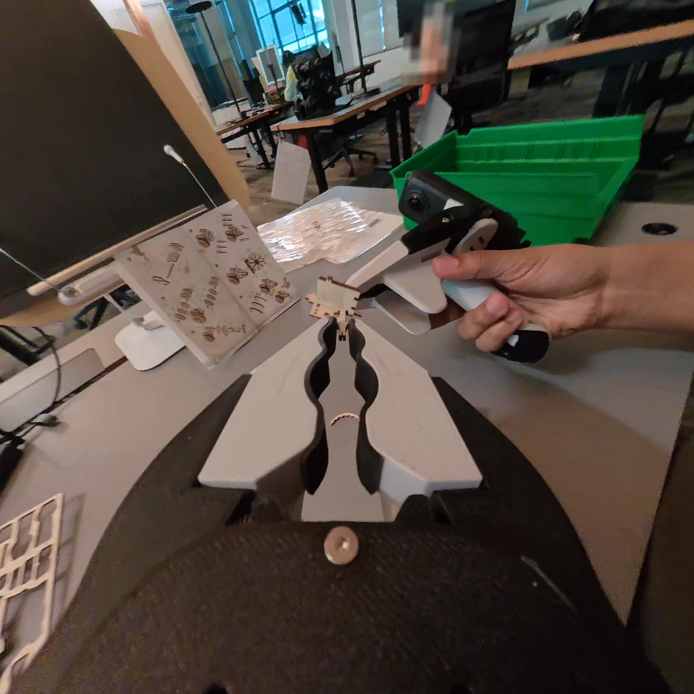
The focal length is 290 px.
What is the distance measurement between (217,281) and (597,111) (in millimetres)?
1682

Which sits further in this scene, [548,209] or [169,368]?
[169,368]

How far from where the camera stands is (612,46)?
39.56 inches

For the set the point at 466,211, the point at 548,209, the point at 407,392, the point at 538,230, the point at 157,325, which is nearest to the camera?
the point at 407,392

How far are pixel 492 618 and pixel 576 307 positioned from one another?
0.235 metres

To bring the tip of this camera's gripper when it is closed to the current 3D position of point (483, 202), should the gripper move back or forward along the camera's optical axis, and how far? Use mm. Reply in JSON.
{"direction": "forward", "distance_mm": 114}

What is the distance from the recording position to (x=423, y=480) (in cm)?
6.4

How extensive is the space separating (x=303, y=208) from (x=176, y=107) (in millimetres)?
404

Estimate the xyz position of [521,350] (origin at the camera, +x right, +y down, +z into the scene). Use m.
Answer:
(0.131, 0.003, 0.219)

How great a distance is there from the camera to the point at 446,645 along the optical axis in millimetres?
40

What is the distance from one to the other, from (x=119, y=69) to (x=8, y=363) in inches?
106.77

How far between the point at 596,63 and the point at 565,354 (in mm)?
1513

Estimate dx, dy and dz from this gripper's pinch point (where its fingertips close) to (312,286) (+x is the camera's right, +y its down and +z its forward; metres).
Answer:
(-0.057, -0.086, 0.329)

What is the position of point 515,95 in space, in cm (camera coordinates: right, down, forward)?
(218.6, -325.9, 377.5)

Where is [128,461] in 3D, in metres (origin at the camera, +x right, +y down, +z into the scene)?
(-0.239, 0.125, 0.319)

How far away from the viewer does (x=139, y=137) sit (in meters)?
0.354

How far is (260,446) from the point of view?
2.81 inches

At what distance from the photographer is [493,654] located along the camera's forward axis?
39 mm

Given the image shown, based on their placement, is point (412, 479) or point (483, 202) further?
point (483, 202)

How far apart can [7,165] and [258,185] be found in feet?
13.747

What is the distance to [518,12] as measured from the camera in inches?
184.90

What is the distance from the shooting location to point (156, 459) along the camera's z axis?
0.226 feet

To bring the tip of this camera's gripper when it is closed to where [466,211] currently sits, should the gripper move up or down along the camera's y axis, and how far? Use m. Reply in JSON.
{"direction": "up", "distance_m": 0.085}

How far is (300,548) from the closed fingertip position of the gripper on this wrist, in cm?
11.4

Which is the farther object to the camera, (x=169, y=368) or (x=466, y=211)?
(x=169, y=368)

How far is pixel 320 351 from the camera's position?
106 mm

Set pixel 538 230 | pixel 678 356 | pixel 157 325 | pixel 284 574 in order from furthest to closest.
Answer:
1. pixel 157 325
2. pixel 538 230
3. pixel 678 356
4. pixel 284 574
